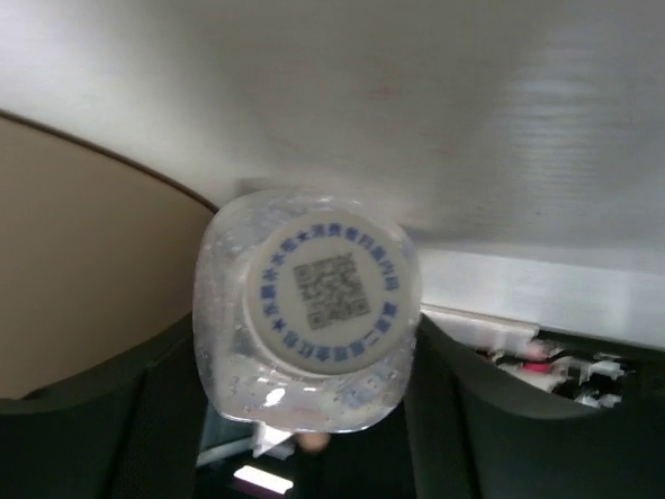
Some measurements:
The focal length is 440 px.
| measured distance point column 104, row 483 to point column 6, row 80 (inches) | 3.2 |
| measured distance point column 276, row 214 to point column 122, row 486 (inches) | 2.8 |
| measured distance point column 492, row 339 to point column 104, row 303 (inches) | 15.0 |
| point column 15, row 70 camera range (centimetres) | 8.6 |
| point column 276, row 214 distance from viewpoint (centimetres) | 11.9 |
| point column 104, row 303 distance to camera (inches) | 5.2 |
